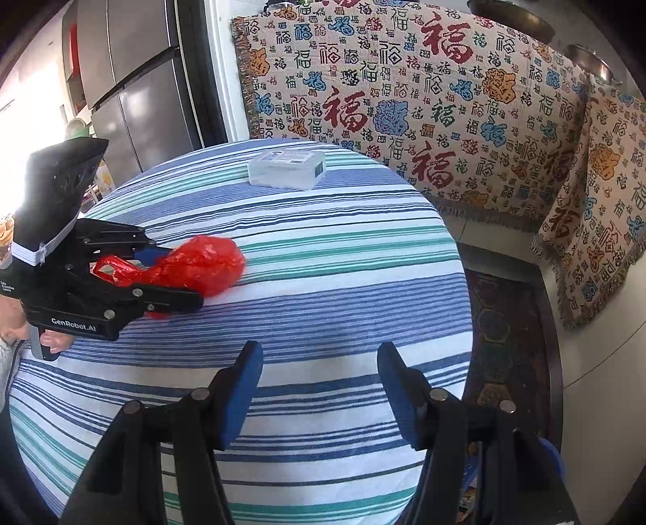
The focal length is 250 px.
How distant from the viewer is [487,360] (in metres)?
0.58

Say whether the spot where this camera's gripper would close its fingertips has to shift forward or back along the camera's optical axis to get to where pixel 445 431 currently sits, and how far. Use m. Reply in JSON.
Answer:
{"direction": "back", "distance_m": 0.072}

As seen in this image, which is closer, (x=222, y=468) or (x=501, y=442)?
(x=501, y=442)

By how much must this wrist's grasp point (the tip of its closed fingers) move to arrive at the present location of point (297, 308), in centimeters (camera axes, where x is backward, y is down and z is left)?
(-4.9, -1.5, 1.8)

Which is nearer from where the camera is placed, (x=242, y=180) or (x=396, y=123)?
(x=242, y=180)

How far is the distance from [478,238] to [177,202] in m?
0.83

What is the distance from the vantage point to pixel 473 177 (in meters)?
0.56

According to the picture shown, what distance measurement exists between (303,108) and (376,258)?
590 mm

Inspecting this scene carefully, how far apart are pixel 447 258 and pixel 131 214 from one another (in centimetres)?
41.6

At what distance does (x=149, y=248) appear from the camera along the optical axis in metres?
0.19

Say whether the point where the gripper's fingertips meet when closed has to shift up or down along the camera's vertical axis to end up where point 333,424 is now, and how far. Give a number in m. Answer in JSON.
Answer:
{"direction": "down", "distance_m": 0.046}

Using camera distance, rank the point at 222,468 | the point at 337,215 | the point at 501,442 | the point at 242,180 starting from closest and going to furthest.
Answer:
the point at 501,442 → the point at 222,468 → the point at 337,215 → the point at 242,180

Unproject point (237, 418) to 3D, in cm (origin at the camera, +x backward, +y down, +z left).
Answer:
(-7.6, 5.0, 3.0)

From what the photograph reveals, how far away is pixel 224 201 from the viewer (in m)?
0.28

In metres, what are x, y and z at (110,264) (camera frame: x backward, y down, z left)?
(-0.154, -0.012, 0.176)

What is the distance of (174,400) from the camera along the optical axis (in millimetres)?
131

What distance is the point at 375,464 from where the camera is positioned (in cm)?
10.7

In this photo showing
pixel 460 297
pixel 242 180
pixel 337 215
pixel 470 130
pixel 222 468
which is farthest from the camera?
pixel 470 130

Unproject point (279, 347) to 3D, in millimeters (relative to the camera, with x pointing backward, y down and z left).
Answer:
(-159, 45, 28)

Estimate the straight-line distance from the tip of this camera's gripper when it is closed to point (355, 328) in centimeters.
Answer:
4.4

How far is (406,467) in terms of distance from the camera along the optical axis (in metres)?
0.10

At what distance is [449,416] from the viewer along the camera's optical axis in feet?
0.21

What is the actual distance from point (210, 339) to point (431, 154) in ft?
2.20

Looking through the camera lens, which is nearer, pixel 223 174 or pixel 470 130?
pixel 223 174

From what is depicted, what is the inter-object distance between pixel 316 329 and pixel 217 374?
0.09 metres

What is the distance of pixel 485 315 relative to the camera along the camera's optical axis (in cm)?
67.2

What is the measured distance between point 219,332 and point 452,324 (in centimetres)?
17.0
